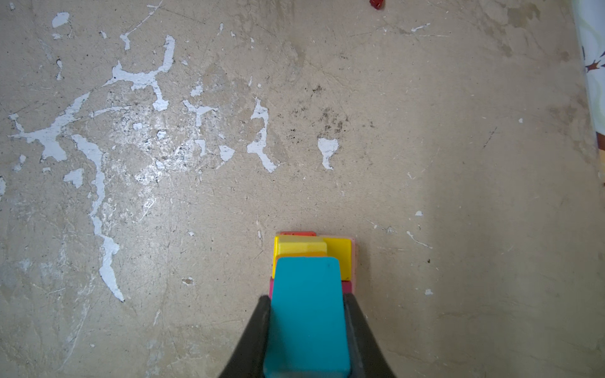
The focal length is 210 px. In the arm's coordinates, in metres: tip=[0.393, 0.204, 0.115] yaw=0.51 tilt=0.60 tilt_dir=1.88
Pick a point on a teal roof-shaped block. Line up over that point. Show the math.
Teal roof-shaped block: at (307, 314)
Going straight down, the gripper lands at: (299, 309)
Offset right in the image ≈ 0.001 m
Offset up in the image ≈ 0.003 m
Image right, in the arm's axes = (cos(yaw), sin(yaw)) = (cos(0.51), sin(0.51)) = (0.873, 0.488)
Image up, in the arm's axes = (-sin(yaw), cos(yaw)) = (-0.488, 0.873)
Move = offset right × image right + offset up × image up = 0.001 × (0.873, 0.488) + 0.003 × (-0.488, 0.873) = (-0.001, 0.003) m
Goal = tip + move = (0.393, 0.204) + (-0.001, 0.003) = (0.392, 0.207) m
Length of the move = √((-0.001)² + 0.003²) = 0.003 m
Lined up already (within 0.02 m)? 0.003 < 0.02, so yes
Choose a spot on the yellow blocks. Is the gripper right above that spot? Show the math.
Yellow blocks: at (299, 245)
Going straight down, the gripper lands at: (299, 309)
Offset right in the image ≈ 0.004 m
Offset up in the image ≈ 0.022 m
Image right, in the arm's axes = (cos(yaw), sin(yaw)) = (cos(0.51), sin(0.51)) = (0.873, 0.488)
Image up, in the arm's axes = (-sin(yaw), cos(yaw)) = (-0.488, 0.873)
Move = offset right × image right + offset up × image up = 0.004 × (0.873, 0.488) + 0.022 × (-0.488, 0.873) = (-0.007, 0.021) m
Goal = tip + move = (0.393, 0.204) + (-0.007, 0.021) = (0.386, 0.225) m
Length of the move = √((-0.007)² + 0.021²) = 0.022 m
Lined up (within 0.02 m)? 0.022 ≥ 0.02, so no
